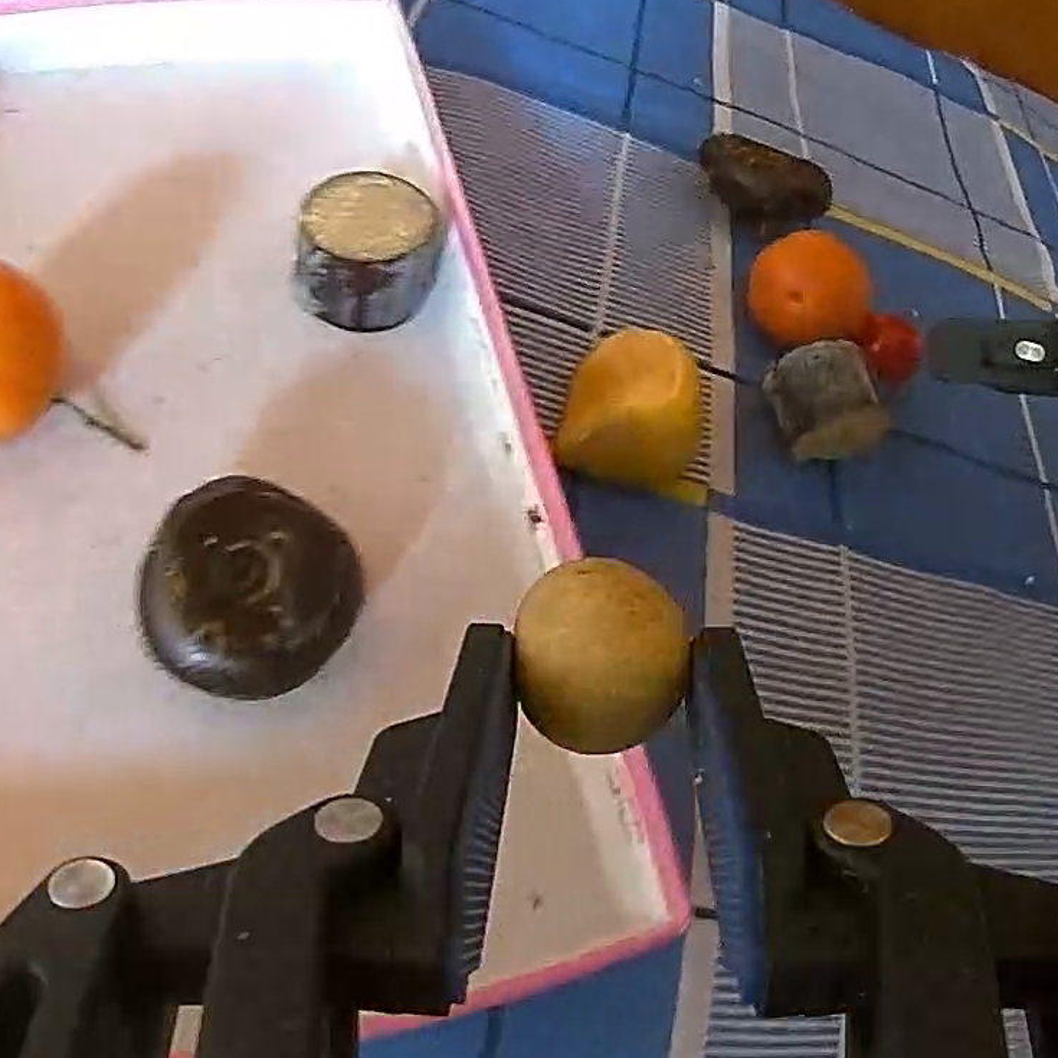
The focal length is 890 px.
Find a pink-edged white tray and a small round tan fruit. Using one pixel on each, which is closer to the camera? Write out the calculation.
Pink-edged white tray: pixel (474, 288), depth: about 21.7 cm
Small round tan fruit: pixel (600, 655), depth: about 11.0 cm
Depths: 11.0 < 21.7
Answer: small round tan fruit
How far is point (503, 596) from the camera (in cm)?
19.9
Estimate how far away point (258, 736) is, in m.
0.16
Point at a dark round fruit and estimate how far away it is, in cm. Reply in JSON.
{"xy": [252, 605], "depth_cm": 15.5}
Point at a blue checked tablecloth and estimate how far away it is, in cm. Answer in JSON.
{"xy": [965, 612], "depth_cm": 24.8}
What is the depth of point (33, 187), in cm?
22.4
